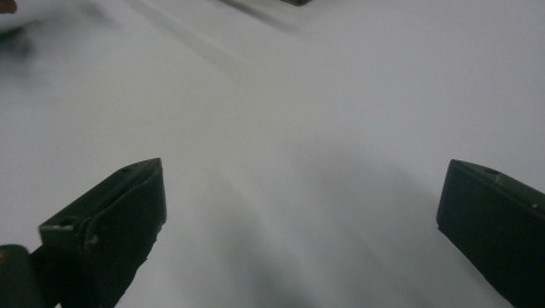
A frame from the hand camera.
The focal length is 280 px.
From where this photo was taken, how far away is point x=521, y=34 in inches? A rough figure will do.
8 inches
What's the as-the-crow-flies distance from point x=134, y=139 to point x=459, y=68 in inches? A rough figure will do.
9 inches
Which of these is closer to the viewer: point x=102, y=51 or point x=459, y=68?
point x=459, y=68
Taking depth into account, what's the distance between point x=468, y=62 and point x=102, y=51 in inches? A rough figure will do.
12 inches
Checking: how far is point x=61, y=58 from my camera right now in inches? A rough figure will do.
11 inches
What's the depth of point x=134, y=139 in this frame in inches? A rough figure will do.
8 inches
